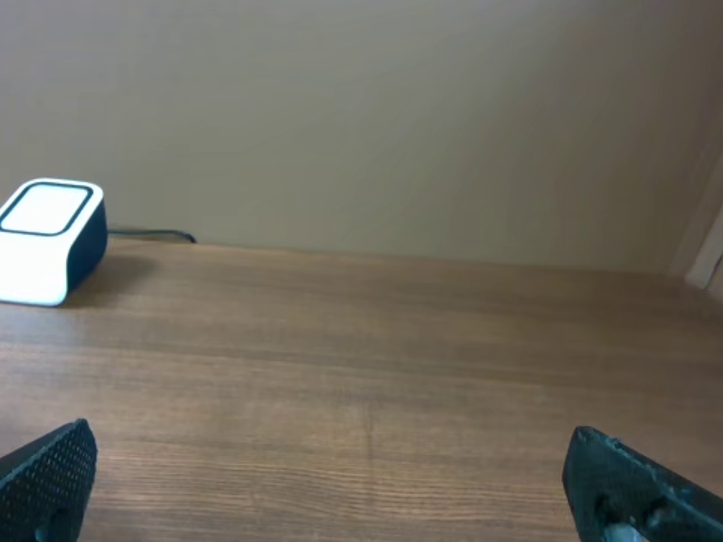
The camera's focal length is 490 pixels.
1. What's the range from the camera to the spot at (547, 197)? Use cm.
Approximately 63.9 cm.
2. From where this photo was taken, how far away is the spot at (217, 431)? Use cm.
It's about 33.7 cm away.
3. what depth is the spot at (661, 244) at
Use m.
Roughly 0.685 m.
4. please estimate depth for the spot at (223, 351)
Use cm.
Looks like 42.0 cm.
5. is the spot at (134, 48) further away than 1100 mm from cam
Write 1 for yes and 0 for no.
0
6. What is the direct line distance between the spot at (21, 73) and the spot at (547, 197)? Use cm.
I'd say 63.5 cm.
